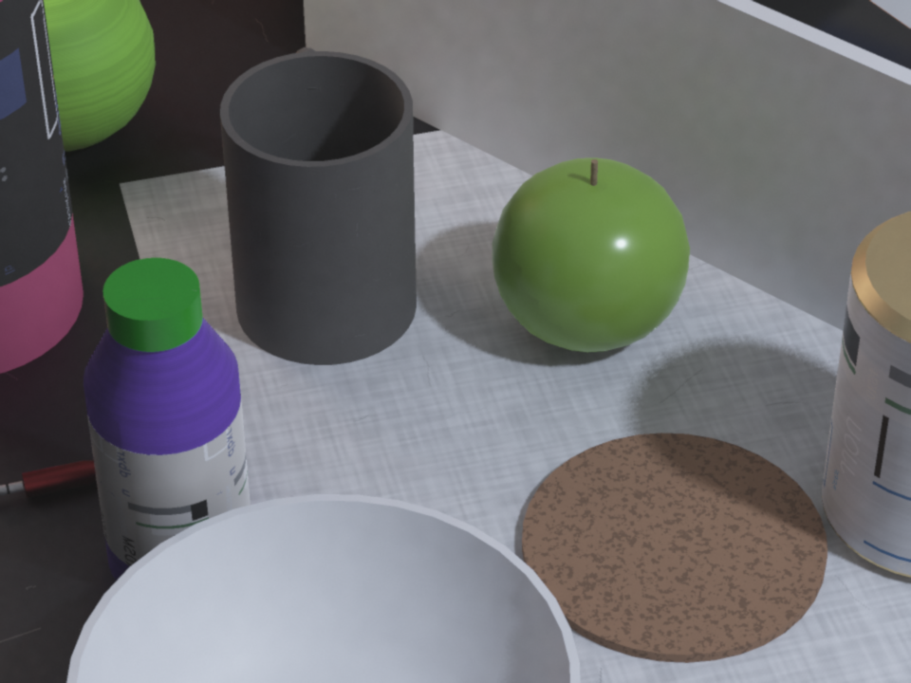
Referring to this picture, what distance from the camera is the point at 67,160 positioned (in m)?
1.024

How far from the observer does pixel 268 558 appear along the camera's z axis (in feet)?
2.678

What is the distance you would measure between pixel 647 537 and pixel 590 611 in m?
0.040

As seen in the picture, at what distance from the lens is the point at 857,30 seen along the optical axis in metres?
1.071

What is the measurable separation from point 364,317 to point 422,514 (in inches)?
5.15

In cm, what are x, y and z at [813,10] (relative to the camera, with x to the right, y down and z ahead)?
(15.4, -14.2, 108.2)

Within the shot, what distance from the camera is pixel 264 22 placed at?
3.599ft

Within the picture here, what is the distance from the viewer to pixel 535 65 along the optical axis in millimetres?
979

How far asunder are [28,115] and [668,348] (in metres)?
0.250

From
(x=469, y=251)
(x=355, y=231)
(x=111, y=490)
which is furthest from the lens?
(x=469, y=251)

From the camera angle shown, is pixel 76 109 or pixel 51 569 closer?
pixel 51 569

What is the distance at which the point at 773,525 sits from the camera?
864mm

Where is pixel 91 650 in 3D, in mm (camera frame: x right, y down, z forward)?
(-112, 95, 771)

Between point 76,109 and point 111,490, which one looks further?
point 76,109

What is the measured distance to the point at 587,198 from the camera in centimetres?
89.8

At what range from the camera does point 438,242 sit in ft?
3.230

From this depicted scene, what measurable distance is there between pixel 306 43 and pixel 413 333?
18.0 centimetres
